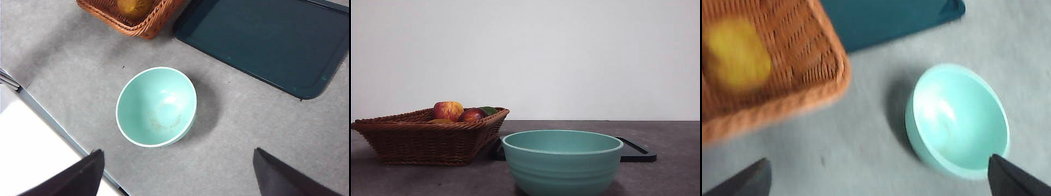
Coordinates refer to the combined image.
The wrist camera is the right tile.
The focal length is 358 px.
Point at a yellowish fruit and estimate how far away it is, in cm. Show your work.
Pixel: (734, 55)
Opposite edges: (718, 20), (748, 91)
Span in pixels = √((748 - 718)² + (91 - 20)²) = 77 px
Real span ≈ 6.6 cm
Depth = focal length × real span / span in pixels = 358 × 6.6 / 77 = 30.7 cm
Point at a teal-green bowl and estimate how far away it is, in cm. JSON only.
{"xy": [957, 118], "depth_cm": 44.5}
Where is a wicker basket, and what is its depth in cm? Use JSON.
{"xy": [824, 32], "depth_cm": 34.3}
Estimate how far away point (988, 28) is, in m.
0.551
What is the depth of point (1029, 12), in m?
0.615
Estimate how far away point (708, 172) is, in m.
0.306
